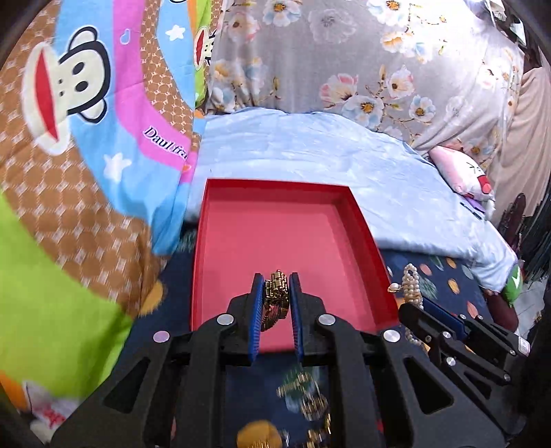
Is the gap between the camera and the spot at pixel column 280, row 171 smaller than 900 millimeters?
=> yes
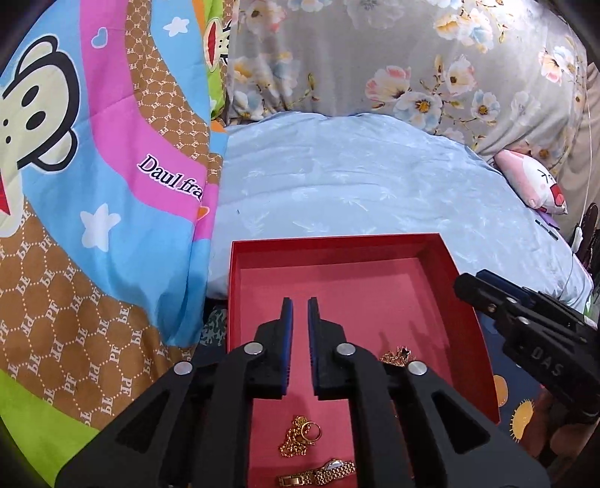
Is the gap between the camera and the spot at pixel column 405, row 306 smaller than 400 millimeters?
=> yes
